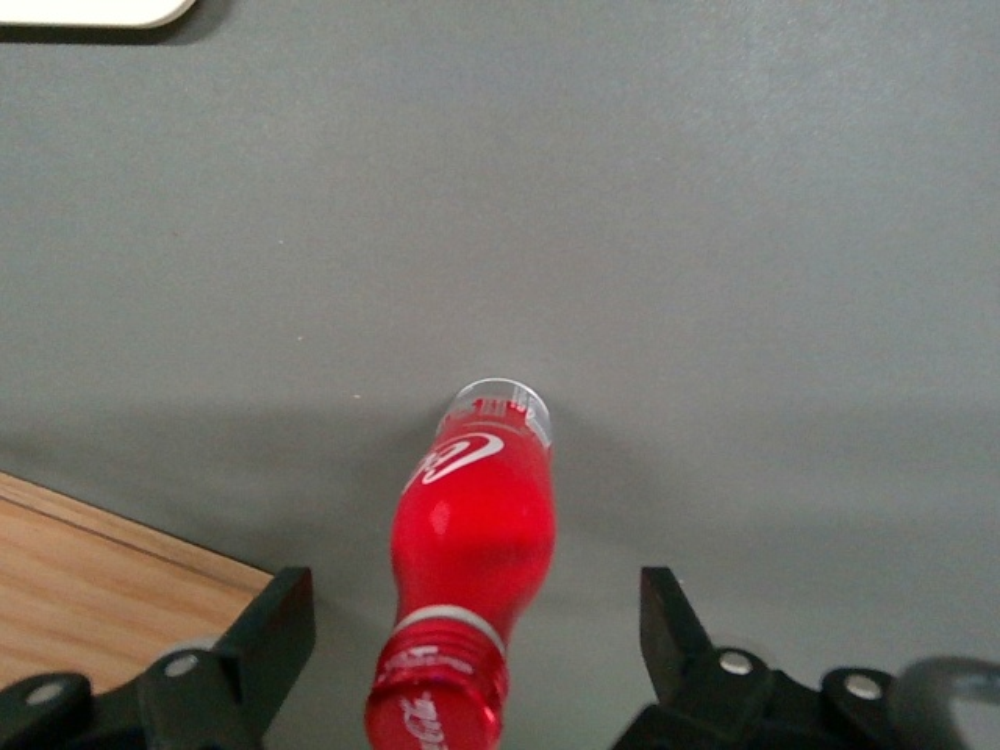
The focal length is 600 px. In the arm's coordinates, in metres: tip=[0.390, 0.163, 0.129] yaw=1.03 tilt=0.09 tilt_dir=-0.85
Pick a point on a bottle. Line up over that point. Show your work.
Bottle: pixel (477, 524)
Where the gripper would land: (469, 582)
Error right in the picture ≈ 0.002 m
Error up in the picture ≈ 0.012 m
Picture right, in the arm's axes = (cos(yaw), sin(yaw)) = (cos(1.03), sin(1.03)) = (0.515, 0.857)
Picture up, in the arm's axes = (-sin(yaw), cos(yaw)) = (-0.857, 0.515)
Move = error right × picture right + error up × picture up = 0.002 × (0.515, 0.857) + 0.012 × (-0.857, 0.515) = (-0.009, 0.008) m
New position = tip + move = (0.390, 0.163) + (-0.009, 0.008) = (0.381, 0.171) m
Distance to move = √((-0.009)² + 0.008²) = 0.012 m
Lined up before the move (within 0.02 m)? 0.012 < 0.02, so yes
